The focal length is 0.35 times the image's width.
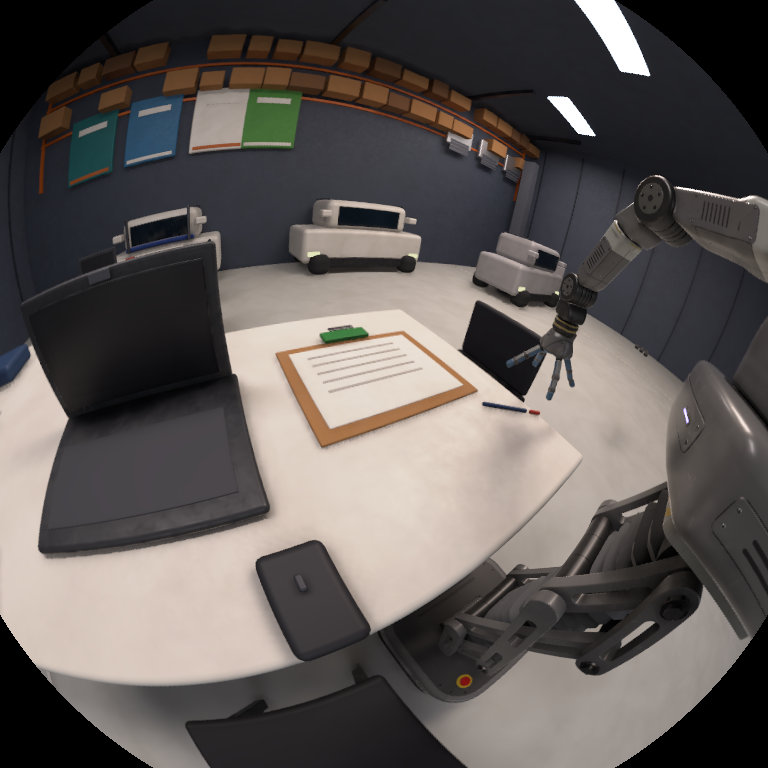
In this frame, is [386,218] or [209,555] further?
[386,218]

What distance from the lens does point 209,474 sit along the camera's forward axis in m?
0.345

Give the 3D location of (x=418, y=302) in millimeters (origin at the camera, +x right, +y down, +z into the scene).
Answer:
(454, -1072, 3424)

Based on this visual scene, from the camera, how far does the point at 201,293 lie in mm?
402

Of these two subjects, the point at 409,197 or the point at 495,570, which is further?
the point at 409,197

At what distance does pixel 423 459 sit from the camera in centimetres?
47.4

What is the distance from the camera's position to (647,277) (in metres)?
3.939

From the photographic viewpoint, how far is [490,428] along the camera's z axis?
0.563m

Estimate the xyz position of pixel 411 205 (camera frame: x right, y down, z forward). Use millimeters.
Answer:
(596, -3868, 4954)

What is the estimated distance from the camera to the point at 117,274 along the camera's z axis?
0.281 m

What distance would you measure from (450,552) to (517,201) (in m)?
8.329

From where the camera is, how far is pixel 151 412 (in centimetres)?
41.2

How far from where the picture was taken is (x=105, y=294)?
0.916 ft

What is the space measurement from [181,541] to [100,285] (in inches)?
17.93

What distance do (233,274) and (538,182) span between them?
27.790 ft

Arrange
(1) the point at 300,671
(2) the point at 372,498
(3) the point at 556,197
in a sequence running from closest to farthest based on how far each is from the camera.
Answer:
(2) the point at 372,498 → (1) the point at 300,671 → (3) the point at 556,197

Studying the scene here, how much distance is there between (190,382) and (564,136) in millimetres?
8552

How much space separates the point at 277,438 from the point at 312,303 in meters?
2.741

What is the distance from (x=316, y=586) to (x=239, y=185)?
509.8 centimetres

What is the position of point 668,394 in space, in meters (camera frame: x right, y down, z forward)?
(4.894, 0.181, 2.784)

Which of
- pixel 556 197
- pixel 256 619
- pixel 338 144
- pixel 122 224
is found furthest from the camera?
pixel 556 197

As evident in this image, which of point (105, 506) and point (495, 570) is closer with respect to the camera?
point (105, 506)

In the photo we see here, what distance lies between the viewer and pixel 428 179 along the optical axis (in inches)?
185.01
